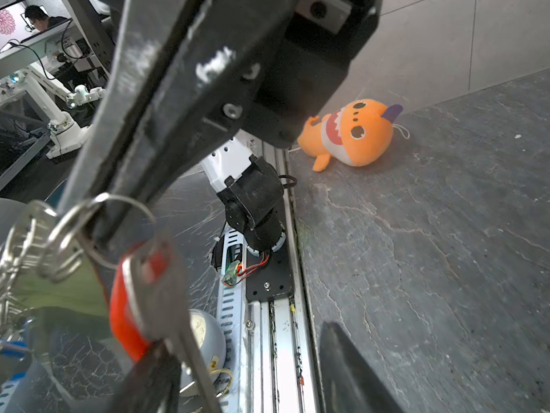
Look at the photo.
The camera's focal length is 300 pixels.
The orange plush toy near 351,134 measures 0.10 m across.
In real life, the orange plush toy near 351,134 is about 0.17 m long.
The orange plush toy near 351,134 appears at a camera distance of 0.52 m.
